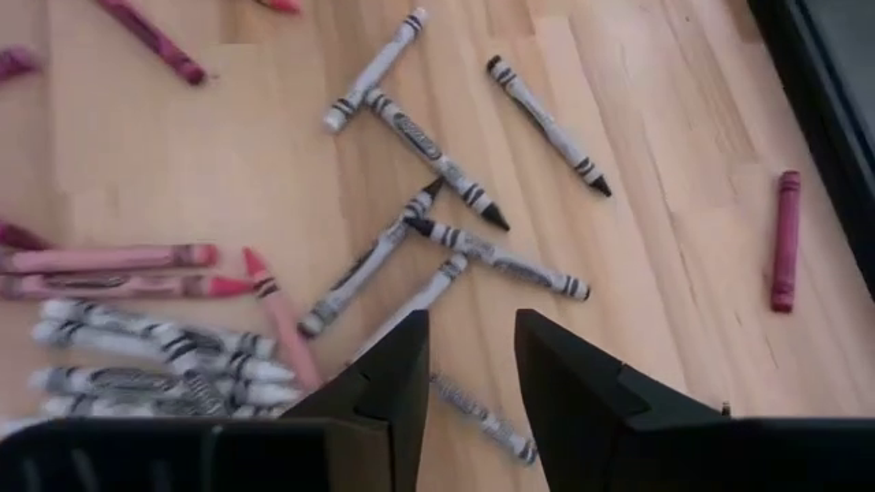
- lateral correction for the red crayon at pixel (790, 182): right
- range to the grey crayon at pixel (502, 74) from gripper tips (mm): 160
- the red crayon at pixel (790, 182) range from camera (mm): 245
